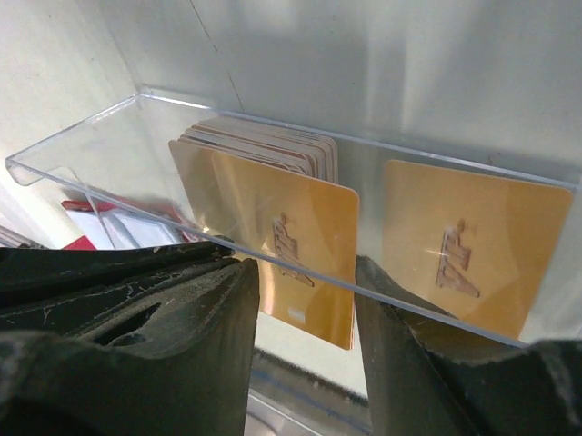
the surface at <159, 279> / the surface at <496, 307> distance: 128 millimeters
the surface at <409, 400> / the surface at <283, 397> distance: 421 millimeters
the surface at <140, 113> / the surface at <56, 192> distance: 208 millimeters
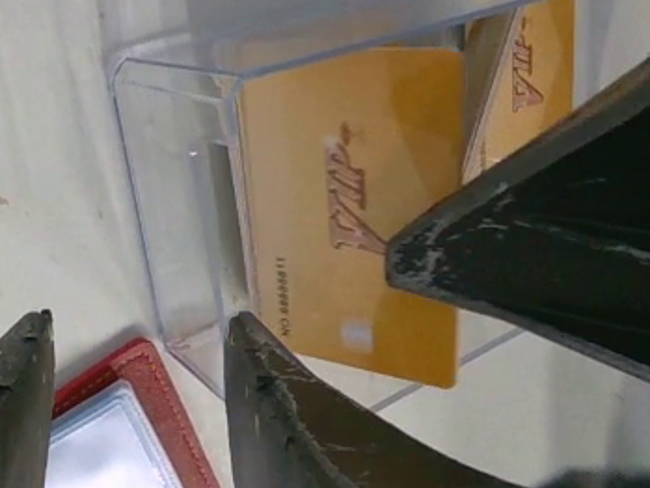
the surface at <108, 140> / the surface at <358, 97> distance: 69 millimeters
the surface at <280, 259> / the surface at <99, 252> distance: 51 millimeters
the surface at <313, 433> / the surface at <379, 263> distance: 118 millimeters
